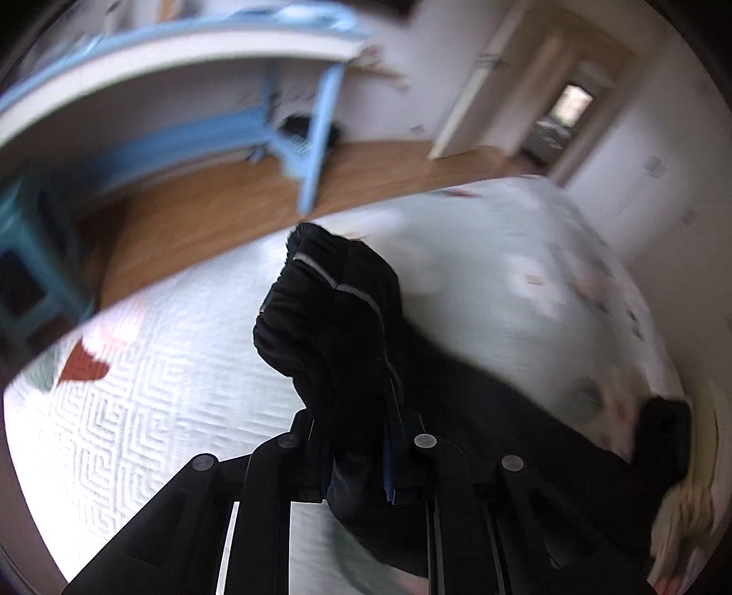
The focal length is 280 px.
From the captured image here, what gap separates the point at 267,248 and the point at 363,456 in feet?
0.80

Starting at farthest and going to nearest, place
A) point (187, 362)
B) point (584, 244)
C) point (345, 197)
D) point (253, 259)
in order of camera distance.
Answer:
1. point (345, 197)
2. point (584, 244)
3. point (253, 259)
4. point (187, 362)

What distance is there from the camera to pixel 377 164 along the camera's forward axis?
159.3 cm

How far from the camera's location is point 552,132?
10.481 feet

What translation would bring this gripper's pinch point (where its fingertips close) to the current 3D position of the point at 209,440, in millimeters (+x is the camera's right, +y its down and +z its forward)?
(-110, 57, 39)

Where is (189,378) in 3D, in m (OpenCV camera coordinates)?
(-0.133, 0.050, 0.187)

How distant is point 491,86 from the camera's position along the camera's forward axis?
1.57m

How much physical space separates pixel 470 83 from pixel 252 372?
7.394 feet

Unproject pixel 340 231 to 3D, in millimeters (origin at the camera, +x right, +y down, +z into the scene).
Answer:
(-26, -94, 321)

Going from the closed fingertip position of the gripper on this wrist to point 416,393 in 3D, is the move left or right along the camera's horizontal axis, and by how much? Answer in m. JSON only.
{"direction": "right", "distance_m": 0.045}

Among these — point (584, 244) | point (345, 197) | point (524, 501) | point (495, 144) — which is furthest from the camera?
point (495, 144)

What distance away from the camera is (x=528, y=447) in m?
0.22

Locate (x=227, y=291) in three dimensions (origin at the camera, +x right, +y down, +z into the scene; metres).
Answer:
(-0.123, -0.019, 0.239)

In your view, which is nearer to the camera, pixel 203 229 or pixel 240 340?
pixel 240 340

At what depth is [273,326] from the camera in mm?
105

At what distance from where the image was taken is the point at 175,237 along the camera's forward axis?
89.1 centimetres

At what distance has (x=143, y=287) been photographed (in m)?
0.75

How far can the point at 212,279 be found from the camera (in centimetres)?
24.3

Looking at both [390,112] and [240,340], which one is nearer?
[240,340]

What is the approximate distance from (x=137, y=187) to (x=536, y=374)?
1.53 meters

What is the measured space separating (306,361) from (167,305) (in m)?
0.19

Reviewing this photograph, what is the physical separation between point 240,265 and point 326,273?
0.598 ft

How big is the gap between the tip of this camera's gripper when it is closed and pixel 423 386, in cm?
11.9

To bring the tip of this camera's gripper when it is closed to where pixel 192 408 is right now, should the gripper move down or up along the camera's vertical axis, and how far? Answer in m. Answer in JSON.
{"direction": "down", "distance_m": 0.036}

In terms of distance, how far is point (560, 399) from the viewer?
0.29m

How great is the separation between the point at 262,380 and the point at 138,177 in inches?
44.94

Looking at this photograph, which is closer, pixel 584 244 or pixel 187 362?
pixel 187 362
